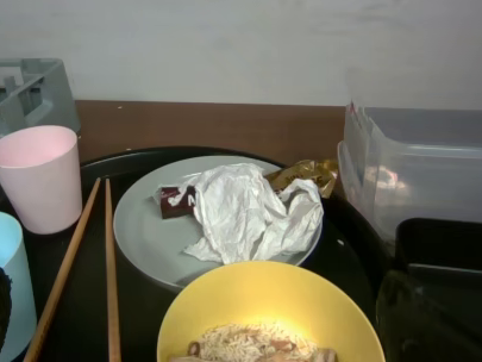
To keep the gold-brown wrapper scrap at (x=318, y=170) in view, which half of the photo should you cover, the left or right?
left
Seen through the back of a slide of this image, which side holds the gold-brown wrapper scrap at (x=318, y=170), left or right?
left
